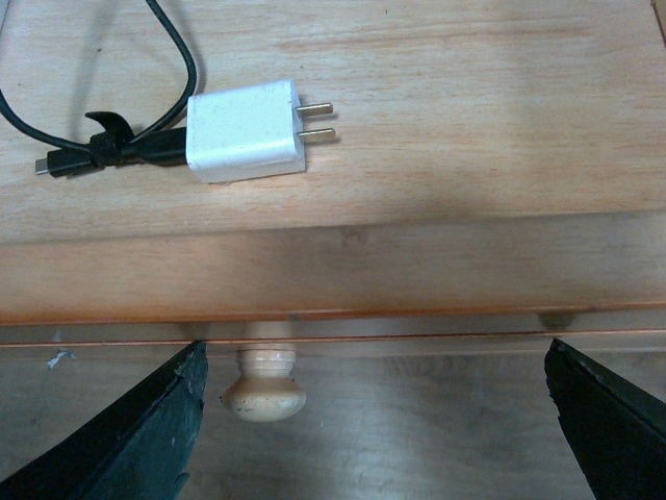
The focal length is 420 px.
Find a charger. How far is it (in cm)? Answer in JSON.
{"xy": [244, 132], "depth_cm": 14.5}
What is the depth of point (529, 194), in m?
0.16
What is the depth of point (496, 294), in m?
0.08
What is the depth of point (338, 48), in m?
0.18
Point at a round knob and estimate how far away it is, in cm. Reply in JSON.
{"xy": [264, 386], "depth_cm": 9.8}
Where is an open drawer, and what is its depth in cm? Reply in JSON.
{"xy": [468, 83], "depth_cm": 17.2}
